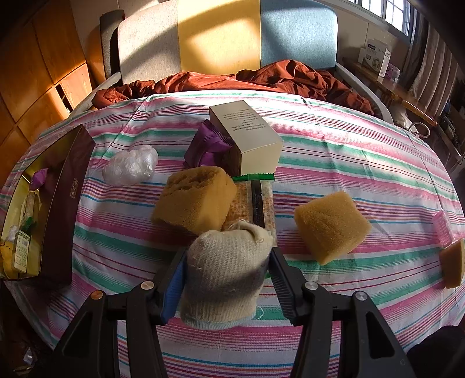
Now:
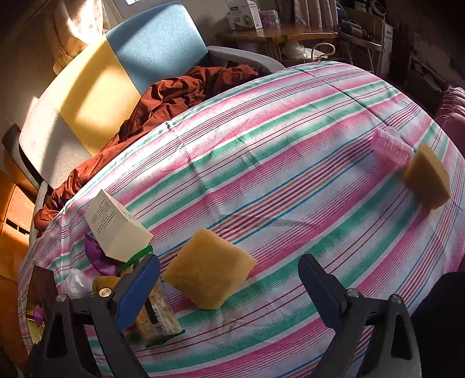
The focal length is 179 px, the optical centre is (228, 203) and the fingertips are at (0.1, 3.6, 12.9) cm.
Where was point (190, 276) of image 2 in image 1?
[329, 222]
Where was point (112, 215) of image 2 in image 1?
[260, 126]
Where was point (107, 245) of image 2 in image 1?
[246, 146]
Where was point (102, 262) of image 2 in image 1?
[213, 159]
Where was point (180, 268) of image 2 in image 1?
[322, 211]
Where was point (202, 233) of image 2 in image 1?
[346, 195]
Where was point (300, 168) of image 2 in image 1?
[395, 201]
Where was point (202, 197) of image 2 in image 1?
[330, 171]
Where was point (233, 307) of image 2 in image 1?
[330, 271]
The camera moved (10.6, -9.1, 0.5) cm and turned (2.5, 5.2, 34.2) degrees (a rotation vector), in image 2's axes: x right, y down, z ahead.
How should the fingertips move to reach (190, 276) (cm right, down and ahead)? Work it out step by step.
Match in image 1: (329, 222)
Lens distortion: too large to triangulate
Depth by eye ≈ 14.3 cm
Right of the camera ≈ -3.3 cm
Down from the camera ≈ 6.3 cm
Offset = (right, down, depth) - fingertips = (-3.3, 6.3, 14.3) - (0.1, 3.6, 12.9) = (-3.4, 2.7, 1.4) cm
Would closing now pinch that exact spot? no
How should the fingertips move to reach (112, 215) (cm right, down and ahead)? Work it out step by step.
Match in image 1: (260, 126)
Lens distortion: too large to triangulate
Depth by eye ≈ 17.9 cm
Right of the camera ≈ -13.7 cm
Down from the camera ≈ 1.5 cm
Offset = (right, down, depth) - fingertips = (-13.7, 1.5, 17.9) - (0.1, 3.6, 12.9) = (-13.8, -2.1, 5.0) cm
Would closing now pinch that exact spot? no
